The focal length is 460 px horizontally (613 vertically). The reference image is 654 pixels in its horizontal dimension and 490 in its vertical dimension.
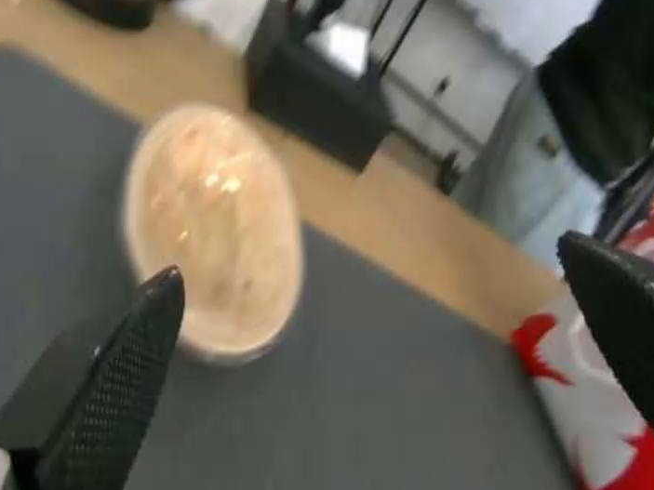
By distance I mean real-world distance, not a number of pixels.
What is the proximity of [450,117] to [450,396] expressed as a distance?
2.806 meters

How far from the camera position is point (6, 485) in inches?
2.59

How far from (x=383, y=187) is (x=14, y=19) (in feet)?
1.666

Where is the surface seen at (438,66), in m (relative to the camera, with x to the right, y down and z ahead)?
(0.745, -0.893, 2.981)

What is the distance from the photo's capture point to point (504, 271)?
2.806 feet

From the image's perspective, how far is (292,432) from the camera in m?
0.373

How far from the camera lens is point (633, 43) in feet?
3.524

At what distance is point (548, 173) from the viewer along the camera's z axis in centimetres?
120.7

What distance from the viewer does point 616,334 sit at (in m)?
0.099

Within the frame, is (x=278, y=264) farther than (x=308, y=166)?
No

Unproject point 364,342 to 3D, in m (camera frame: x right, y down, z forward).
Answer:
(0.040, 0.078, 0.491)

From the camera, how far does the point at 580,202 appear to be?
1.195m

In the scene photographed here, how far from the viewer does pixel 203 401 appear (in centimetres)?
34.0

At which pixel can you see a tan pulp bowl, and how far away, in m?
(210, 229), 0.410 m

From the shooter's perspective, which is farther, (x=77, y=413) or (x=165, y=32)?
(x=165, y=32)

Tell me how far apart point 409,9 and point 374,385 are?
262.1 centimetres

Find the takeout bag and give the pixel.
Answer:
[629, 414]

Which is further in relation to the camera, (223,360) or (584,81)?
(584,81)

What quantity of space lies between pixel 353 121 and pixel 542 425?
1.347ft
